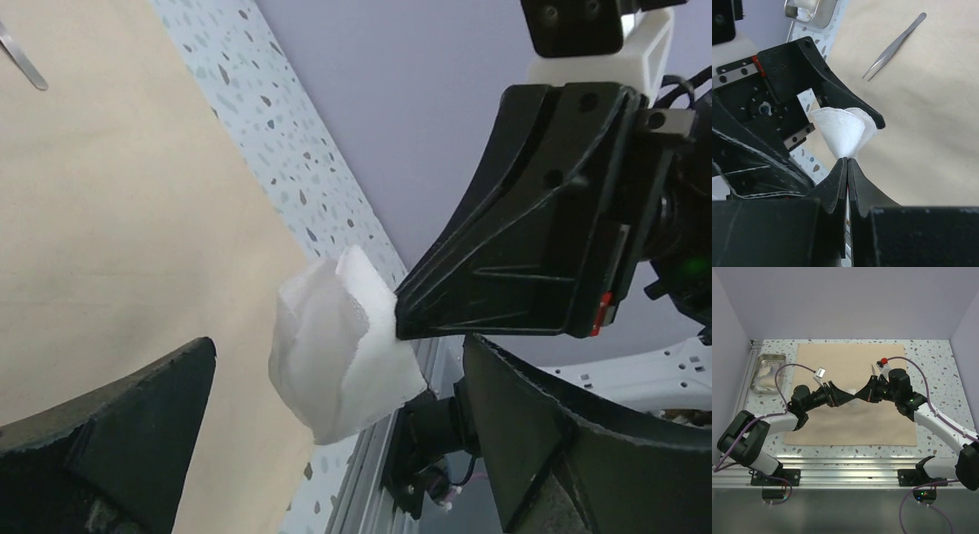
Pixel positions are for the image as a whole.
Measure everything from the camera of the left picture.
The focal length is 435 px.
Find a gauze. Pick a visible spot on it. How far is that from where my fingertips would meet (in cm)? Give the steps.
Where the fingertips would meet: at (339, 342), depth ≈ 14.8 cm
Gauze: at (333, 357), depth ≈ 13.4 cm
Ahead = object depth - fingertip depth = 13.4 - 14.8 = -1.4 cm
Right of the fingertips ≈ -0.1 cm
Down from the fingertips ≈ 0.2 cm
Total distance = √(ahead² + right² + down²) = √((-1.4)² + (-0.1)² + 0.2²) = 1.4 cm
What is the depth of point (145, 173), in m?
0.34
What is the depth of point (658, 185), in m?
0.17
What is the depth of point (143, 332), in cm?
28.1
